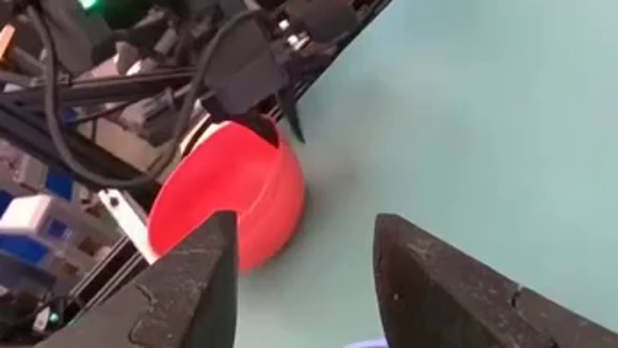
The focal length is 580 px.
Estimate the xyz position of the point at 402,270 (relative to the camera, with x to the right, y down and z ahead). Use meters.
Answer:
(0.014, 0.015, 0.090)

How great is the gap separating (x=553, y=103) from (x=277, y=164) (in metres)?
0.198

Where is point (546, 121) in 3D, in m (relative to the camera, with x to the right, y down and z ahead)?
(0.152, -0.035, 0.387)

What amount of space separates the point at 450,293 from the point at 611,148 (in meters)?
0.313

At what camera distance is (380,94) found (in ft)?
1.728

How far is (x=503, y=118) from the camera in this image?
41.3 cm

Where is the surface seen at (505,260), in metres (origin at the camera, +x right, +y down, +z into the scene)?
(0.115, 0.050, 0.356)

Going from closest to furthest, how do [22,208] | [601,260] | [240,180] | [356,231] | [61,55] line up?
[601,260]
[61,55]
[356,231]
[240,180]
[22,208]

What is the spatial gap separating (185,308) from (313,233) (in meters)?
0.425

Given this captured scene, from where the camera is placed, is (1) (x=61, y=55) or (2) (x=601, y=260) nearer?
(2) (x=601, y=260)

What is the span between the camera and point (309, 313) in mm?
446

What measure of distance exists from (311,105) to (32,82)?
279 millimetres

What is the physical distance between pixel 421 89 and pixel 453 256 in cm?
41.7

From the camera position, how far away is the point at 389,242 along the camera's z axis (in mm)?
95

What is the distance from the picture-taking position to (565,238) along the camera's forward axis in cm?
33.7

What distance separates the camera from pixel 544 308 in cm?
7.1

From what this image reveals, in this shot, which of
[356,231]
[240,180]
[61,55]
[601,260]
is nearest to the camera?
[601,260]

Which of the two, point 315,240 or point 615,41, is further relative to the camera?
point 315,240

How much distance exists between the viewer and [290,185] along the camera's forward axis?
472 mm

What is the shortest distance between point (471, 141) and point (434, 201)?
51 millimetres

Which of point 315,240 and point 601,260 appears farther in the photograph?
point 315,240

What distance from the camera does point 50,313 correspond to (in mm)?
719

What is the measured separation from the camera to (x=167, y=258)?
0.273ft
